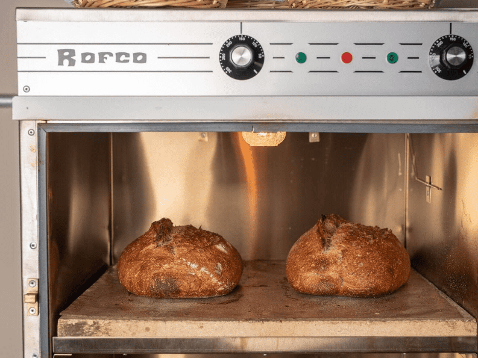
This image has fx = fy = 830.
How wide do my fingers need to spread to hold the dial with numbers at <451, 57>?
(1) 5.2cm
(2) 2.5cm
-> 1
Estimate how far from the lens the dial with numbers at <451, 57> is.
(1) 203.2cm
(2) 44.1cm
(3) 94.7cm
-> 3
How far off is the metal edge trim at <265, 110> from whoever took this picture?
(1) 94.9cm
(2) 62.1cm
-> 1
In the real world, how long is the crusty bread crust at <179, 263>?
(1) 4.6cm
(2) 8.7cm
(3) 16.2cm
(4) 2.5cm
-> 3
